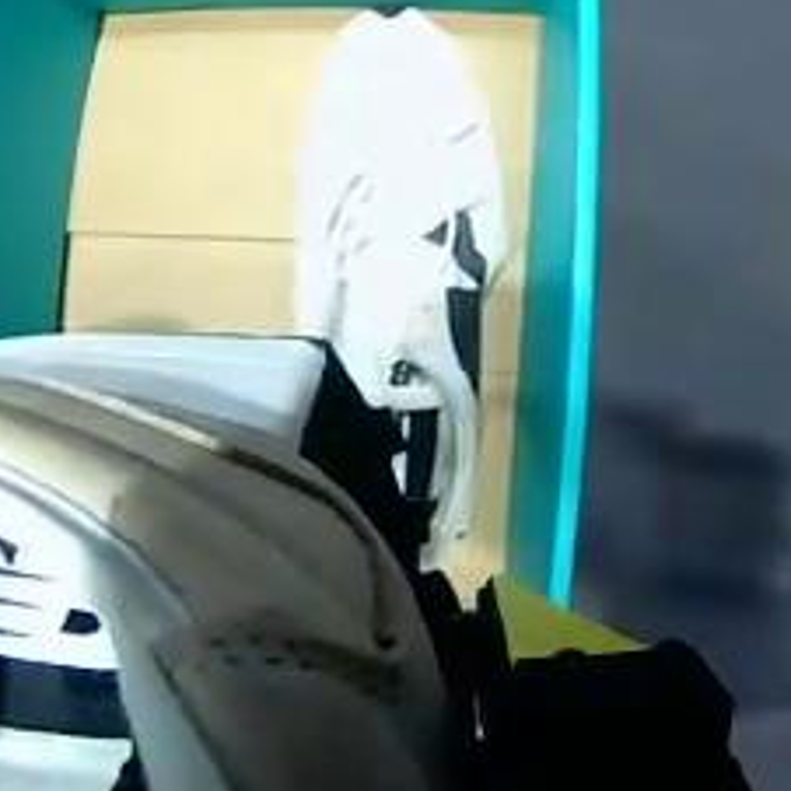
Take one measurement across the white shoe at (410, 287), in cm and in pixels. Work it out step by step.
Actual size: about 9.0 cm
Endpoints: (295, 284), (488, 290)
Size in pixels = sqrt((488 - 295)^2 + (290 - 284)^2) = 193 px
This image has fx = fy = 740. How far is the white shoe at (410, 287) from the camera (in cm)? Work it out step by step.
Depth = focal length * actual size / size in pixels = 740 * 9.0 / 193 = 34.5 cm
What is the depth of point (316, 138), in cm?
34.1
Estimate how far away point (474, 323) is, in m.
0.346
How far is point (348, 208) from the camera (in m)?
0.324
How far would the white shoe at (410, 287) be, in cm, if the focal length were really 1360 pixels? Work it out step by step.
Depth = focal length * actual size / size in pixels = 1360 * 9.0 / 193 = 63.4 cm
